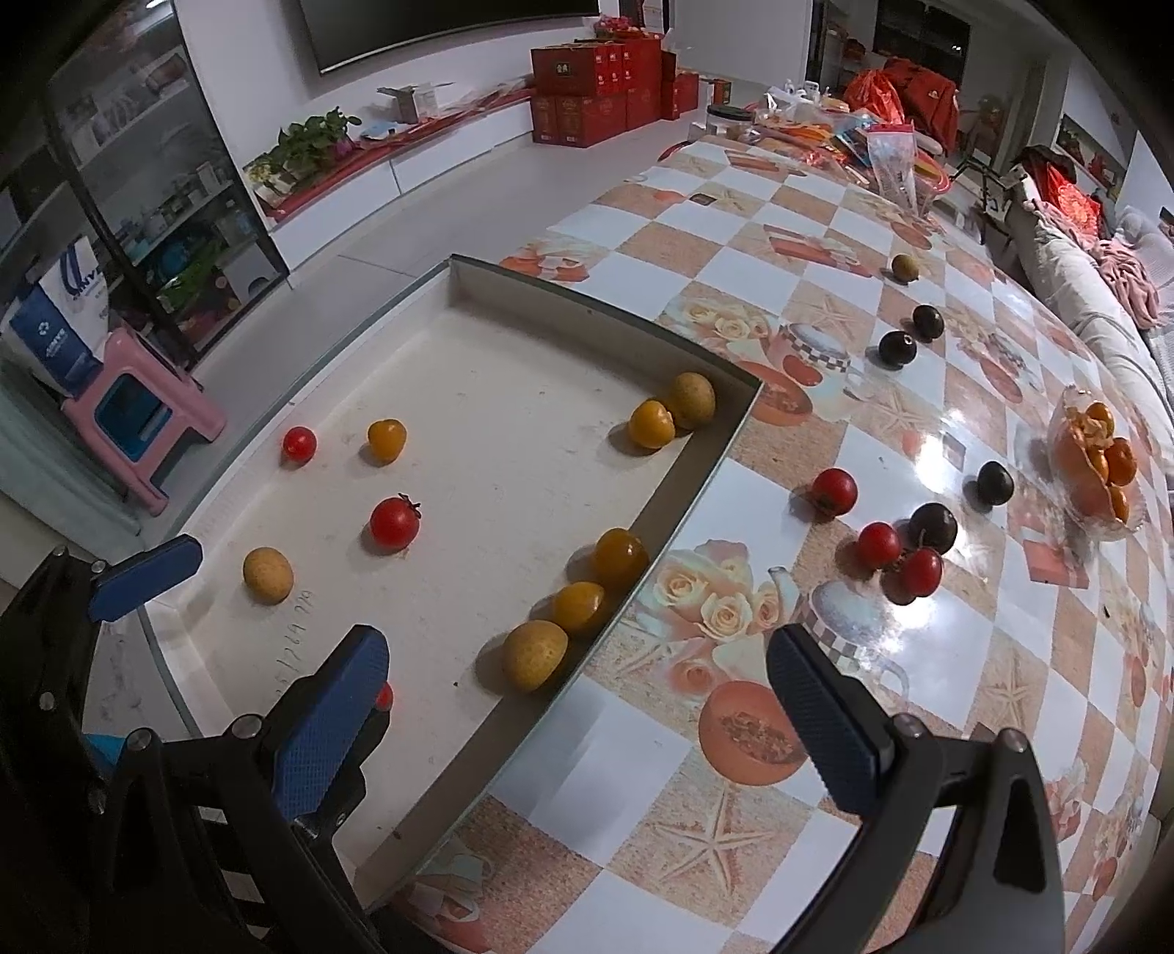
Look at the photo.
Looking at the small yellow fruit at [536, 647], would the shallow white tray at [515, 382] have to come closer to the camera or go farther from it to end up there? Answer: closer
the spot where the orange fruit at [650, 425] is: what camera-relative move (left/right, up/down, forward/back) gets the small yellow fruit at [536, 647] there? Report lengths in cm. Answer: 4.7 centimetres right; 8.4 centimetres up; 5.1 centimetres forward
If the small yellow fruit at [536, 647] were slid to the shallow white tray at [515, 382], which way would it move in the image, down or up? Answer: up
